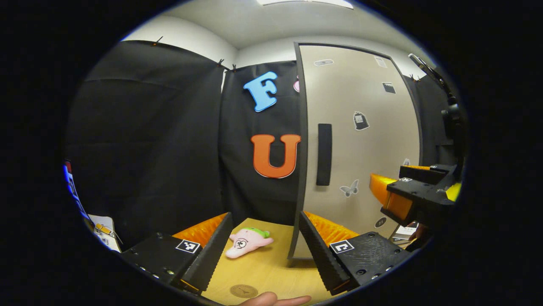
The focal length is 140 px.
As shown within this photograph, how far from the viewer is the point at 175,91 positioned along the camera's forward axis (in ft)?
1.886

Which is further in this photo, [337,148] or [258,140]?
[258,140]

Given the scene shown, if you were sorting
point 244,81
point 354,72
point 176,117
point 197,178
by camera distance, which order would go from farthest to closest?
point 244,81
point 197,178
point 176,117
point 354,72

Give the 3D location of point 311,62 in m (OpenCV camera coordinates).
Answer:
(0.111, -0.288, 0.277)

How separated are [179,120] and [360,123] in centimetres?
85.7

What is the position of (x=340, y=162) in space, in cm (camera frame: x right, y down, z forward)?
(15.4, 2.2, 27.1)

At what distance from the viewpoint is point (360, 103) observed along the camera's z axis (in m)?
0.248

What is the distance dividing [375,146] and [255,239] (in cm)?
56.7

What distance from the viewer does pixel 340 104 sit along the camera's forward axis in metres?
0.264

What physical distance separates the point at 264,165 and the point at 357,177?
0.606m

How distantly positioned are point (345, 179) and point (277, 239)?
0.542 m

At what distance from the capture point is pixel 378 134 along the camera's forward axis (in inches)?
9.43

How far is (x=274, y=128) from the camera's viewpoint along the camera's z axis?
815 mm

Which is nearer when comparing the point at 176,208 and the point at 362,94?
the point at 362,94

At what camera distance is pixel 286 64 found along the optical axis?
2.553 ft

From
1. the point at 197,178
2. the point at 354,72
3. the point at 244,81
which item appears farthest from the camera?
the point at 244,81

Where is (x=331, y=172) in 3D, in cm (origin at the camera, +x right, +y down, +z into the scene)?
(13.6, 4.7, 27.7)

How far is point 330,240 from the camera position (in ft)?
0.255

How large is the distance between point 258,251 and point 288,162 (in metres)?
0.567

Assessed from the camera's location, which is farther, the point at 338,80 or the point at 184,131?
the point at 184,131

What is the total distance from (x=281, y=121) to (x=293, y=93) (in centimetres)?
23.6

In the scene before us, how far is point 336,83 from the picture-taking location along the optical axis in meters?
0.262

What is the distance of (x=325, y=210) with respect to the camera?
282mm
